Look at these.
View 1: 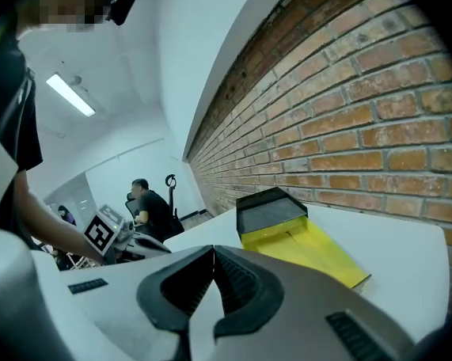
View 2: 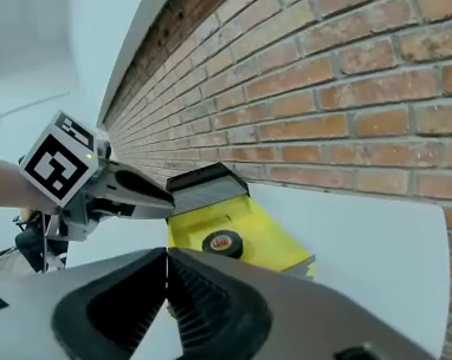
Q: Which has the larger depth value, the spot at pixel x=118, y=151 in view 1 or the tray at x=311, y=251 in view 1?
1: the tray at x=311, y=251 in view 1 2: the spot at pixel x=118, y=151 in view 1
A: 2
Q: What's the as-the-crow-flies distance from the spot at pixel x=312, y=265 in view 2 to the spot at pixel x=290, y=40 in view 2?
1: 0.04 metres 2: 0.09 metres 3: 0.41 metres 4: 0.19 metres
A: 3
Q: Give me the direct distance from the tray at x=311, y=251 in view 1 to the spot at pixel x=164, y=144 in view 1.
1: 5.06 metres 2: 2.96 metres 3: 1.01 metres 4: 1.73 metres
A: 2
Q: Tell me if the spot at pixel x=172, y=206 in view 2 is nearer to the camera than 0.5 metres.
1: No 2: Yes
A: 2
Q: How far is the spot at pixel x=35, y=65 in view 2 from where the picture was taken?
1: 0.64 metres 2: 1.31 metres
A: 2
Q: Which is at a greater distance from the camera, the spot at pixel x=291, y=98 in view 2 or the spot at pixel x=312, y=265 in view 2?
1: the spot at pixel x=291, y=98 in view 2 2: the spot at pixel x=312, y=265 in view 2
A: 1
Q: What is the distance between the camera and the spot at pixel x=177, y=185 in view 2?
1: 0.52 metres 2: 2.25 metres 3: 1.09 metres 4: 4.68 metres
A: 1
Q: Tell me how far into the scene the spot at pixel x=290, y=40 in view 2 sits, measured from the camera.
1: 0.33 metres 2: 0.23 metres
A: 1
